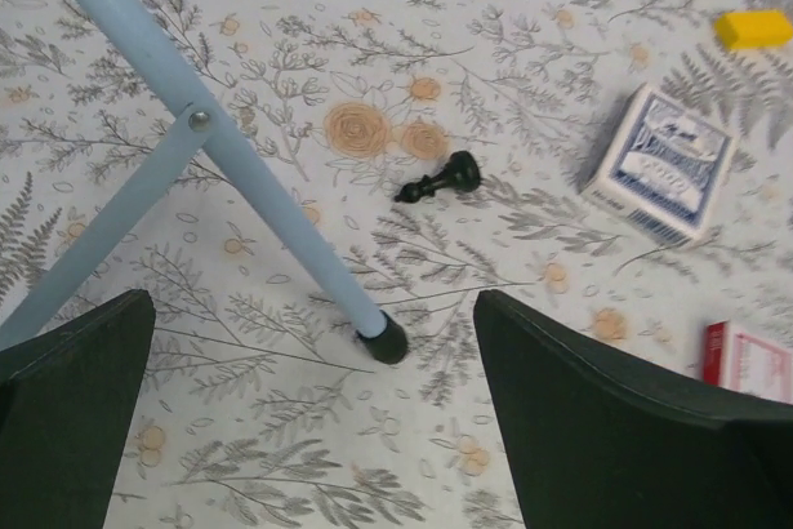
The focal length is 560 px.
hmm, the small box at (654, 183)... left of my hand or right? right
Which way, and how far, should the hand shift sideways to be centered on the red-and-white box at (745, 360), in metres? right 0.214
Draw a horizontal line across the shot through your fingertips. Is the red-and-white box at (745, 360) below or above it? below
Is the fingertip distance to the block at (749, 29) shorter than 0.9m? yep
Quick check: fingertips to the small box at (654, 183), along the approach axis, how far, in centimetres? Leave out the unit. 13.8
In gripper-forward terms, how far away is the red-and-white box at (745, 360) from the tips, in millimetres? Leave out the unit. 44
